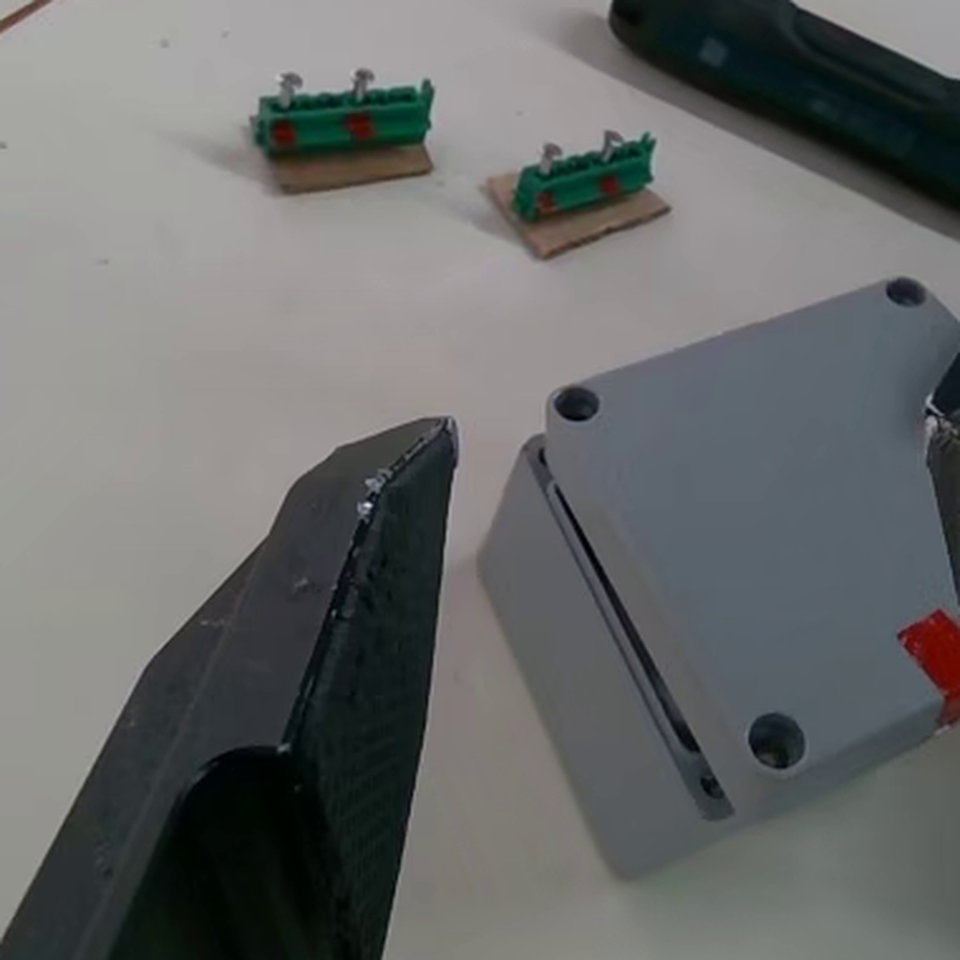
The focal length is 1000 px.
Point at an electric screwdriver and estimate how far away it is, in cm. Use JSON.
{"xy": [694, 18], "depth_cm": 33.1}
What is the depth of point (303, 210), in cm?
25.6
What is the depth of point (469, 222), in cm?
27.4
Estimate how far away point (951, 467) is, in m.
0.094
